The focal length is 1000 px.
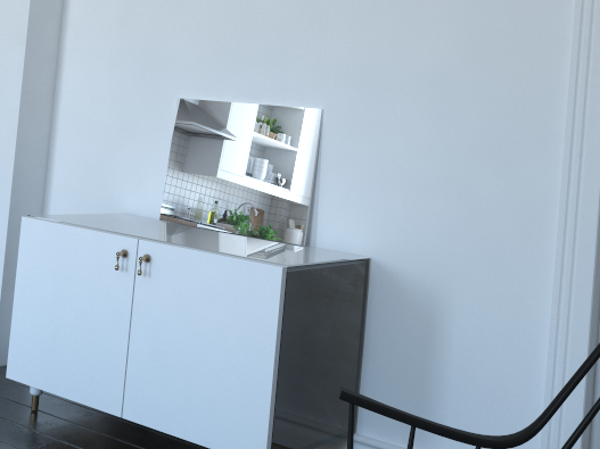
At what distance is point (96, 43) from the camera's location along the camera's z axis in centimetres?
432

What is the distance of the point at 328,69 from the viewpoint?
145 inches

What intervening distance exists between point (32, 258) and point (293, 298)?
6.16m

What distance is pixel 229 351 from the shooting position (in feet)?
10.7

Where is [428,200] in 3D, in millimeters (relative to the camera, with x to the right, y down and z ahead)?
(436, -85, 3482)

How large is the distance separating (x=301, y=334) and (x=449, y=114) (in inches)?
260

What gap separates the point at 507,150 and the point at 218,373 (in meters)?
1.18

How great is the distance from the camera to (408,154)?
11.5 feet

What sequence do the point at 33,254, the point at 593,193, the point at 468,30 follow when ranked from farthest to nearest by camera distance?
1. the point at 33,254
2. the point at 468,30
3. the point at 593,193

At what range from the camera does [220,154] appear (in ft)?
12.9

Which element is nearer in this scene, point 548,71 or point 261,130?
point 548,71

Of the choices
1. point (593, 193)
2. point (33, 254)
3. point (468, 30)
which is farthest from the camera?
point (33, 254)

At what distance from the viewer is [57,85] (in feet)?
14.6

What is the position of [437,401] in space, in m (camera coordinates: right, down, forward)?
(0.45, 0.58, 3.49)

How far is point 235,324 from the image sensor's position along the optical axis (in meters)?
3.24

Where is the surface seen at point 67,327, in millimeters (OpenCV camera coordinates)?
(-839, 372, 3655)

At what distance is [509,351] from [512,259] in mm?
292

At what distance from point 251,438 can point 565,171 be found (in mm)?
1279

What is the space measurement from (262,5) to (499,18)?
97 cm

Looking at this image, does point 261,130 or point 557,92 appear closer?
point 557,92

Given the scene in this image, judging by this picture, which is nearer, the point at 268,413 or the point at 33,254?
the point at 268,413

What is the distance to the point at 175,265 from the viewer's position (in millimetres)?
3370

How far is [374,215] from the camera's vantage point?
3.60m
